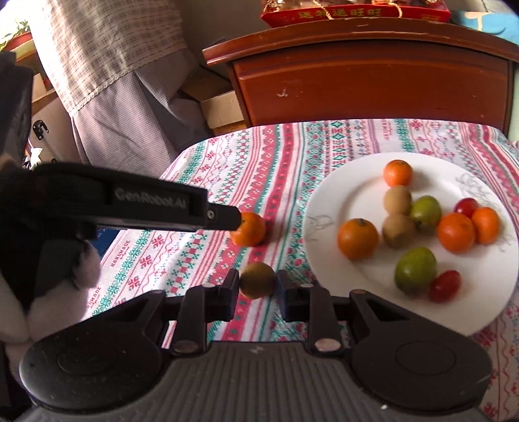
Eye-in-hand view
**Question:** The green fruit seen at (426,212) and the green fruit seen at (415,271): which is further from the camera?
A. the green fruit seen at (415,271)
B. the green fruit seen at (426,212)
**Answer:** B. the green fruit seen at (426,212)

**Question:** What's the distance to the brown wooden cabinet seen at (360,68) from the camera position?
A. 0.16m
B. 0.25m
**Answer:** B. 0.25m

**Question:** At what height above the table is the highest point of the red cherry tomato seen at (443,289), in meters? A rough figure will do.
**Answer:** 0.02m

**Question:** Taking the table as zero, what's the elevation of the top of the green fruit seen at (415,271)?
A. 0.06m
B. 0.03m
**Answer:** B. 0.03m

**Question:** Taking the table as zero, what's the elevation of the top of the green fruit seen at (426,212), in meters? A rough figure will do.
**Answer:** 0.03m

